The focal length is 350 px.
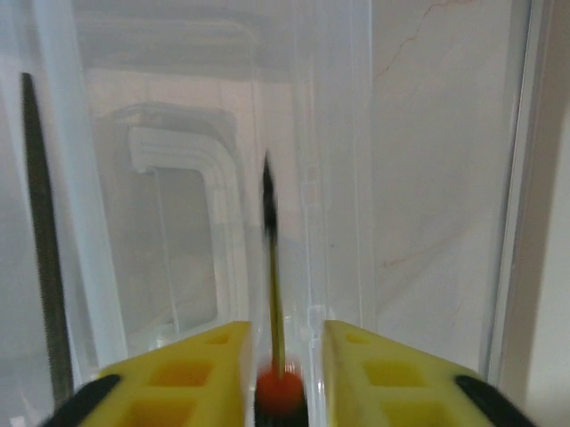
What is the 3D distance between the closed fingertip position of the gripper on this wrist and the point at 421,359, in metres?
0.036

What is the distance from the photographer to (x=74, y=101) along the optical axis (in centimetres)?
16.8

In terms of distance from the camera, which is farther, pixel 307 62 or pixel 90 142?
pixel 307 62

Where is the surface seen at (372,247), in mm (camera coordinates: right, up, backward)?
(59, -23, -231)

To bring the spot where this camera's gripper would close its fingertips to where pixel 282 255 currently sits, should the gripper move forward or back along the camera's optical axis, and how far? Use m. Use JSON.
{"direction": "forward", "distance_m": 0.119}

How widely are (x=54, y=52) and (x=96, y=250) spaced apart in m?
0.097

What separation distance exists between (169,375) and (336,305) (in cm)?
17.1

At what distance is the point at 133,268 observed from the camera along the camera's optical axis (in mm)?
189

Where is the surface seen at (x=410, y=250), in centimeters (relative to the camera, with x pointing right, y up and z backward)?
(8.7, -2.5, -23.9)

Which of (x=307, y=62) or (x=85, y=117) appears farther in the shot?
(x=307, y=62)

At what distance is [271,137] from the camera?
0.198 m

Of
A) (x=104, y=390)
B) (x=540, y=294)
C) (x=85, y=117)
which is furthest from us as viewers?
(x=540, y=294)

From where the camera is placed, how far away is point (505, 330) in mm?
301

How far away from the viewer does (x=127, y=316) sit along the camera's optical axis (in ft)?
0.632

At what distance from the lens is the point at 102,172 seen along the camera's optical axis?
177mm

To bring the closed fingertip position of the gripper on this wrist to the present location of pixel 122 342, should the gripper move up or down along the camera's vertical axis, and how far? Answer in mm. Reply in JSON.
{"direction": "down", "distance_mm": 39}

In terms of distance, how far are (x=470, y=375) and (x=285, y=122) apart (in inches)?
6.35

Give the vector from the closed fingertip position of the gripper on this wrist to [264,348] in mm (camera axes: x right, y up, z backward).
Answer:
(-13, -51, -125)

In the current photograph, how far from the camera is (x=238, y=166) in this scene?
0.195 metres

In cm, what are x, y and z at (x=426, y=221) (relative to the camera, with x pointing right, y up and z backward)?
(9.8, -0.6, -23.9)

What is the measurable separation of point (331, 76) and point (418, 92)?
60mm

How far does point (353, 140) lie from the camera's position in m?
0.213

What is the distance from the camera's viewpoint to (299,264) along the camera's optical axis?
0.713ft

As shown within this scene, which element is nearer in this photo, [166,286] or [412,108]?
[166,286]

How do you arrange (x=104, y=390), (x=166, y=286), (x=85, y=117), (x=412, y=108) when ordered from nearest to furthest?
1. (x=104, y=390)
2. (x=85, y=117)
3. (x=166, y=286)
4. (x=412, y=108)

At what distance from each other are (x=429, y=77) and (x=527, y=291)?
0.217 meters

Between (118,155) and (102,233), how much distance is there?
4.2 cm
